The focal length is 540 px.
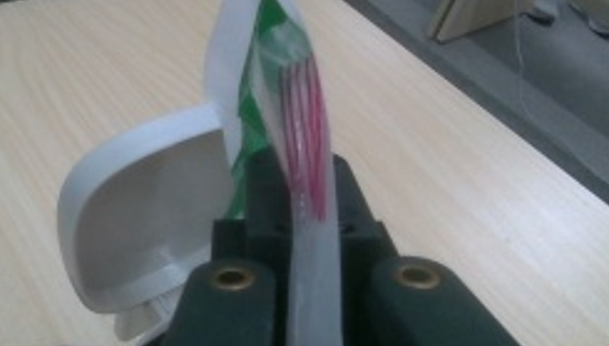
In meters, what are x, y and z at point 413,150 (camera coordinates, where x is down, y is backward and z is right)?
(-0.019, -0.453, 0.087)

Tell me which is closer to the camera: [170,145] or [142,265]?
[170,145]

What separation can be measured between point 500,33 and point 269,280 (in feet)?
6.98

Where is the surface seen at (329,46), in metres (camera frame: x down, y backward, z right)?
(-0.122, -0.520, 0.023)

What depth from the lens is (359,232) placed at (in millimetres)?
83

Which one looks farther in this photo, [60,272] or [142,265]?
[60,272]

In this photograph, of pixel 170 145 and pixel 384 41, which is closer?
pixel 170 145

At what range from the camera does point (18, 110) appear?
1.193 ft

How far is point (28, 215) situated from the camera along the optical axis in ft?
1.03

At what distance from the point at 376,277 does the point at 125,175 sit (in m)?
0.09

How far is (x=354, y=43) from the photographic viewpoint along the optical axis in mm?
533

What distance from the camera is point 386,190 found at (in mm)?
414

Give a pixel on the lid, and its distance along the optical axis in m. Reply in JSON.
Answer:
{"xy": [137, 210], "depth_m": 0.157}

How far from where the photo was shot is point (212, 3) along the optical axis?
1.681 feet

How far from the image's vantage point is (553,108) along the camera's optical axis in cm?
177.7

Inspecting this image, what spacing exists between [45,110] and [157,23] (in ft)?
0.48

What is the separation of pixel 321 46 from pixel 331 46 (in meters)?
0.01

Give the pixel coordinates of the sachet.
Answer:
[299, 140]

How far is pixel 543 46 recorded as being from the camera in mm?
2027
